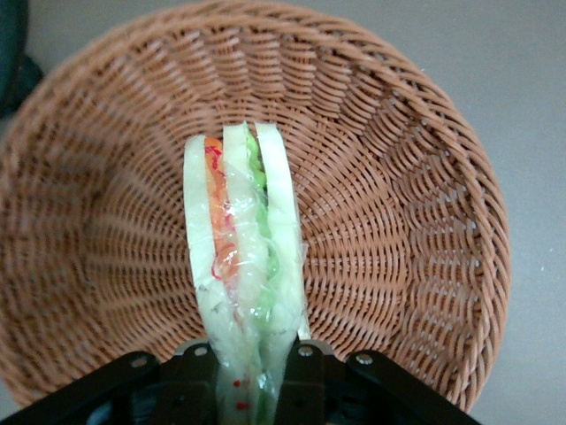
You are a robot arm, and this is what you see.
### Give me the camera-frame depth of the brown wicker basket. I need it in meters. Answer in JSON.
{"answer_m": 0.221}

